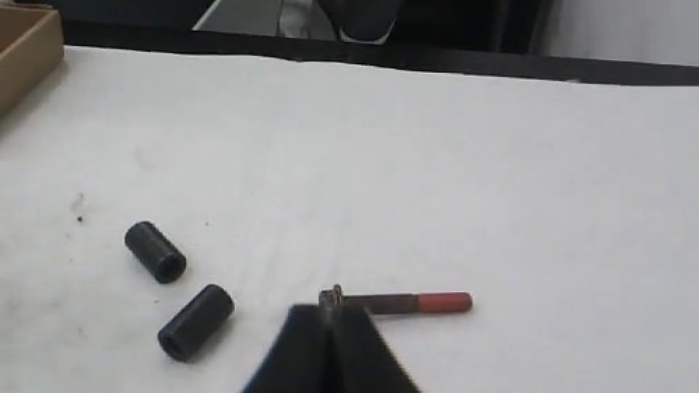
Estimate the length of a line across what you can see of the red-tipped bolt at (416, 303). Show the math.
True size ≈ 7.7 cm
Endpoints: (319, 298), (471, 306)
Size in the image = √((471 - 319)² + (306 - 298)²) = 152 px
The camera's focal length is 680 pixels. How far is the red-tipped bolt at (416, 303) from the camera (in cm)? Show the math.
Distance from the camera = focal length · true size / size in the image = 680 · 7.7 / 152 = 34.4 cm
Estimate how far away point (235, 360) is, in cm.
31.4
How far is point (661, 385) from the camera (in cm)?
31.4
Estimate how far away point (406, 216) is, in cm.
40.7
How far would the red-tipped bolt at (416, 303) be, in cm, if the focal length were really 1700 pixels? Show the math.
Distance from the camera = focal length · true size / size in the image = 1700 · 7.7 / 152 = 86.1 cm
